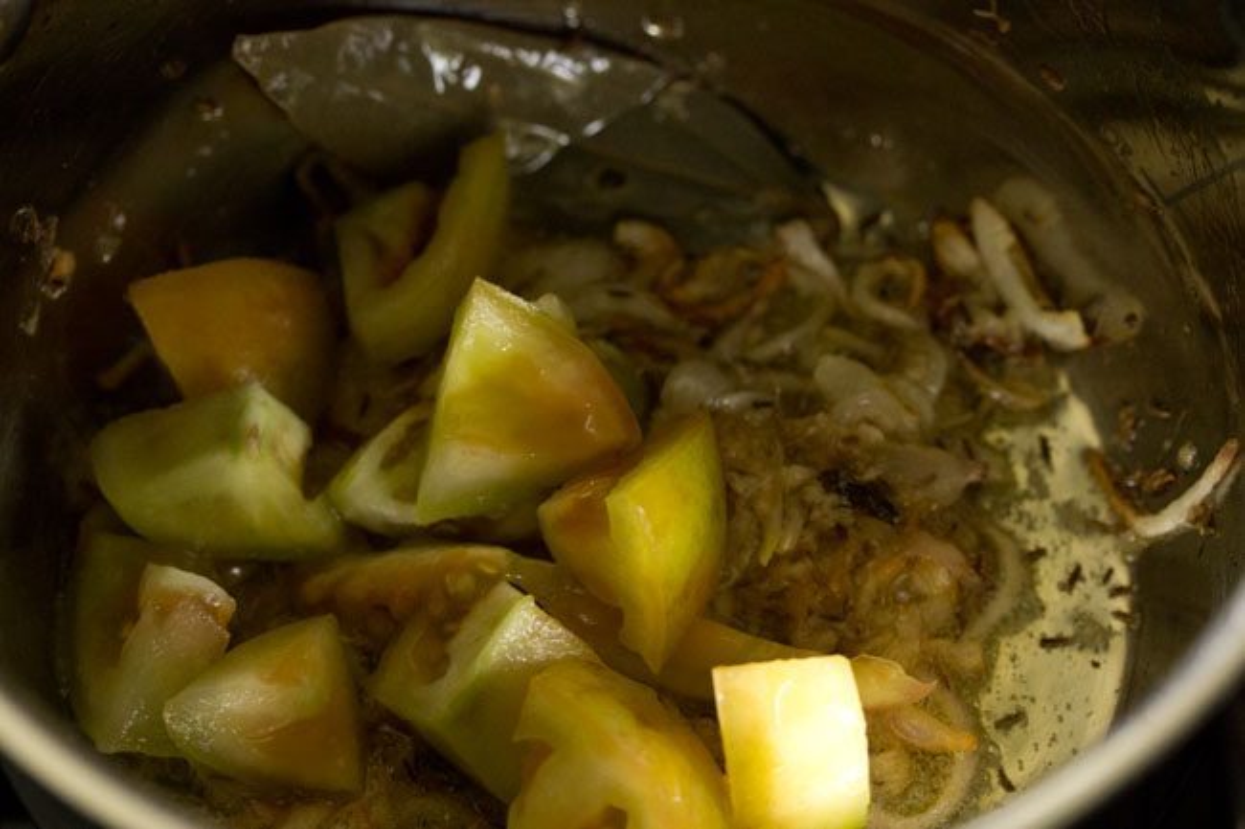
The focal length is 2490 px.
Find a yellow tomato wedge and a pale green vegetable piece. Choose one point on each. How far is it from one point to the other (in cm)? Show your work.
Yellow tomato wedge: pixel (648, 537), depth ≈ 33.9 cm
Pale green vegetable piece: pixel (217, 477), depth ≈ 35.7 cm
Gap across the image ≈ 6.2 cm
Depth gap = 35.7 - 33.9 = 1.8 cm
Total distance = √(gap across the image² + depth gap²) = √(6.2² + 1.8²) = 6.5 cm
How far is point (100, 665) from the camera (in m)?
0.352
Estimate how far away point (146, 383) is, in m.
0.394
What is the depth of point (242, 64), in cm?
39.5
